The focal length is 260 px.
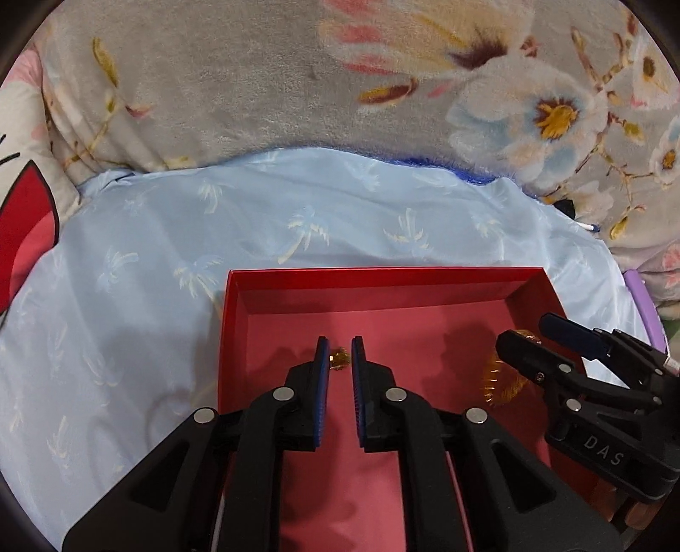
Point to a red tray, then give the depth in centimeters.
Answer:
(383, 276), 15.5 centimeters

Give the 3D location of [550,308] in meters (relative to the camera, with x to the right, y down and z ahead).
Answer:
(0.177, 0.028, 0.166)

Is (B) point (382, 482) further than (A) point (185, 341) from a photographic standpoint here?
No

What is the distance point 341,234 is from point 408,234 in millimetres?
54

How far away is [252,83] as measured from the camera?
0.182 meters

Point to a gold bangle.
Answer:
(502, 382)

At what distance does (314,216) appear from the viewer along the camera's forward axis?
0.683ft

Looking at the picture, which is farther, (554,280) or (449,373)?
(554,280)

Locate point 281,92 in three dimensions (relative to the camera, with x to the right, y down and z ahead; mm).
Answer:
(-54, -171, 195)

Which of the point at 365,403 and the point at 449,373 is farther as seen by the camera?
the point at 449,373

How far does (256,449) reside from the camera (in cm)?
4.8

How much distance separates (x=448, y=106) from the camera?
20.4cm

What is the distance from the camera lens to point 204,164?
0.257m

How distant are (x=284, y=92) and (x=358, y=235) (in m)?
0.154

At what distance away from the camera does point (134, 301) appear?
150mm

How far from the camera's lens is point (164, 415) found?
119mm

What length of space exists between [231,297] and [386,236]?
0.126 meters

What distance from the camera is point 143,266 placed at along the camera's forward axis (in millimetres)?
164

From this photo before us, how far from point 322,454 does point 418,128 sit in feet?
0.965

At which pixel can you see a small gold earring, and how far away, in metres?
[340, 359], 0.159 metres
